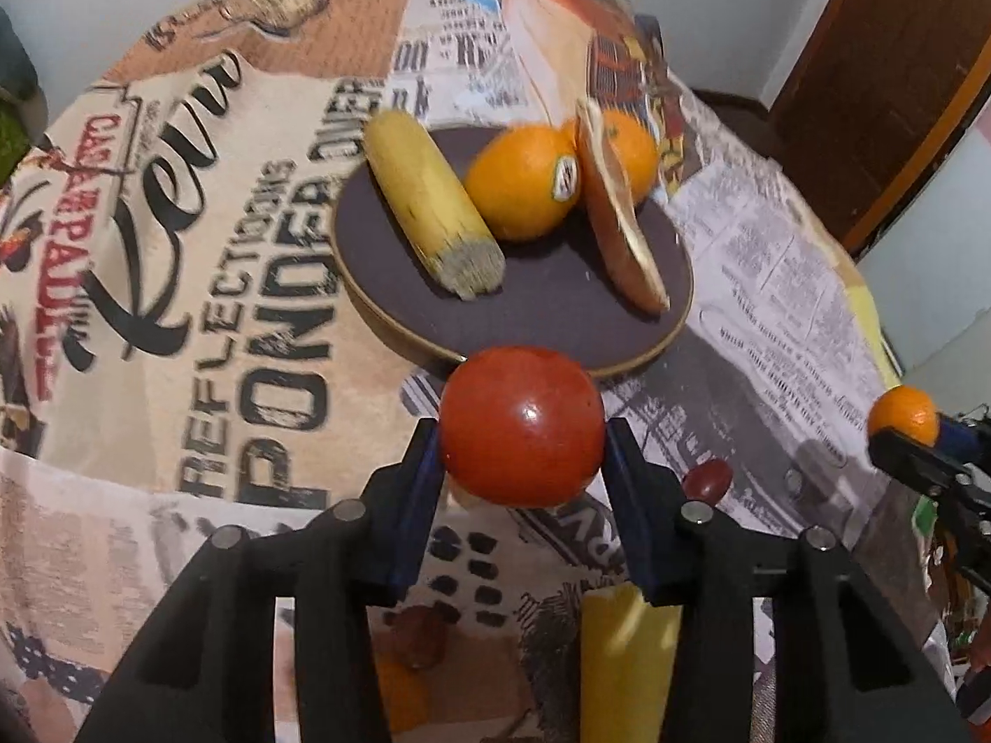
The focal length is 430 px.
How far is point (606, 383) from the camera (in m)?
0.193
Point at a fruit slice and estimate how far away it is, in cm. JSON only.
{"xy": [627, 255], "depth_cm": 19.3}
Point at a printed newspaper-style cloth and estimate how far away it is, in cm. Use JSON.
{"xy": [165, 331], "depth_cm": 15.5}
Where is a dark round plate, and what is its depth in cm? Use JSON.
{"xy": [557, 300], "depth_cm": 21.0}
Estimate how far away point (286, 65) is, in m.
0.285
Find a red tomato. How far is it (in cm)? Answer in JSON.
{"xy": [522, 419], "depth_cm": 10.1}
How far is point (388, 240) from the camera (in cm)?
19.5
